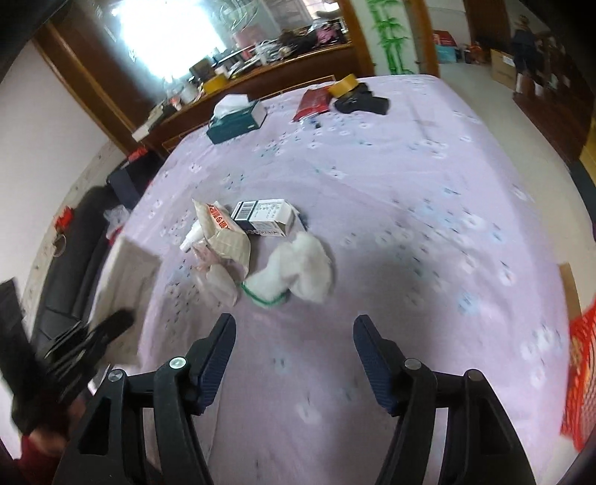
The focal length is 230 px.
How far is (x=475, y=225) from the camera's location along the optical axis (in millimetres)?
190

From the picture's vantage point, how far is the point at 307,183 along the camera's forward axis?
12.52 inches

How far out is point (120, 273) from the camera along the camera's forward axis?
16.5 cm

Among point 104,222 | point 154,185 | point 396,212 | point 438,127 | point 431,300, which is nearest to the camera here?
point 431,300

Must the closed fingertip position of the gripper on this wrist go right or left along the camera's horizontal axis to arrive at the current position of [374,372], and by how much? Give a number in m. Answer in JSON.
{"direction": "right", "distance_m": 0.031}

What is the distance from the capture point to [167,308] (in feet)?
1.012

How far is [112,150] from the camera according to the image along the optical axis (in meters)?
1.102

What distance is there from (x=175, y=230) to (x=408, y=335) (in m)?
0.424

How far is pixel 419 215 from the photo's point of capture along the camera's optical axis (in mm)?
225

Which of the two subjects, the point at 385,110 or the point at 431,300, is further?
the point at 385,110

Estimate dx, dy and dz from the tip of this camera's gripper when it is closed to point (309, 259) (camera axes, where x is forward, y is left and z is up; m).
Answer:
(0.077, -0.013, 0.035)

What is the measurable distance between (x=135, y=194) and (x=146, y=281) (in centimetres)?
118.6

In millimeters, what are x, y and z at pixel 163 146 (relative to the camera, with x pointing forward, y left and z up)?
(1031, 738, 632)

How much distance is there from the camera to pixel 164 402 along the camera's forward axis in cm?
5.2

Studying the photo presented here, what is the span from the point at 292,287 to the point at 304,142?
0.291m

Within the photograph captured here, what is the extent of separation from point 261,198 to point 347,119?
23.2 centimetres

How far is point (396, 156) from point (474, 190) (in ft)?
0.402

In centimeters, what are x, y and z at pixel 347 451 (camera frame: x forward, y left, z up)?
(14.0, -4.6, -16.6)

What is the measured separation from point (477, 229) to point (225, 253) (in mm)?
281

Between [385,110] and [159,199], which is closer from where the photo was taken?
[385,110]

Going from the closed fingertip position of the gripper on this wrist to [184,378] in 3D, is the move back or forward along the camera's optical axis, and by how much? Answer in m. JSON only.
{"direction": "back", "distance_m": 0.062}

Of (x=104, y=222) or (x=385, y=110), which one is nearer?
(x=385, y=110)

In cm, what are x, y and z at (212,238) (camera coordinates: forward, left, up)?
(25.3, 9.4, 2.2)

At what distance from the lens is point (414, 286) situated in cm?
19.3

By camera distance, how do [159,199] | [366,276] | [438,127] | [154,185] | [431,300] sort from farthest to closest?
[154,185] > [159,199] > [438,127] > [366,276] > [431,300]

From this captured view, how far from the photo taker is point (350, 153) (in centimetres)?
32.0

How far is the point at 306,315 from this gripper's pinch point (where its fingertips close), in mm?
98
